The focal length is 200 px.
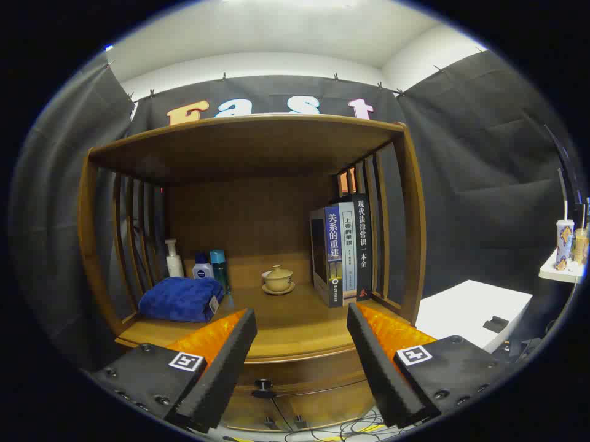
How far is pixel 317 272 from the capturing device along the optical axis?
1.638 feet

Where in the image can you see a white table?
[474, 310]

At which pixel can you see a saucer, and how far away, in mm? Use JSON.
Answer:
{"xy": [276, 293], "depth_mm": 491}

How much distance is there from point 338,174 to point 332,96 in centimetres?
94.2

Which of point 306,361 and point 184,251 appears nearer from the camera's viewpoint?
point 306,361

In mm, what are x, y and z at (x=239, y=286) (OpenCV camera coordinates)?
(-172, 229, 573)

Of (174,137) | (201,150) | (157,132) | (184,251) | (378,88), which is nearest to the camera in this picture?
(157,132)

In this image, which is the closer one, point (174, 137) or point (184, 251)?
point (174, 137)

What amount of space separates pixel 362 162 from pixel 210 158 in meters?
0.35

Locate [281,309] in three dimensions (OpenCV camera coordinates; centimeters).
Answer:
(-3.1, 22.7, 41.3)

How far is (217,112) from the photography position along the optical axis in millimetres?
926

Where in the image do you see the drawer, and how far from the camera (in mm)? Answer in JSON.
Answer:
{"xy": [293, 377], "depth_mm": 242}

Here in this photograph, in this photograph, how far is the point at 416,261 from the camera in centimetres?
27.2

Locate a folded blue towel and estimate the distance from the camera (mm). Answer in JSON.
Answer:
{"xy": [180, 299], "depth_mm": 344}

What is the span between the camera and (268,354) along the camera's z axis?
238 mm

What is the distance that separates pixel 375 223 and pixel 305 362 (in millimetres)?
338

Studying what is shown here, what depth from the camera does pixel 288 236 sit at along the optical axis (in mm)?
603

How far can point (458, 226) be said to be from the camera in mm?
914

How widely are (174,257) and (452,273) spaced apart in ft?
4.70

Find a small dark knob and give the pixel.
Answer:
(263, 385)

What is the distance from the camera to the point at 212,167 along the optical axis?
43.1 centimetres

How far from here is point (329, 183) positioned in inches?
24.80
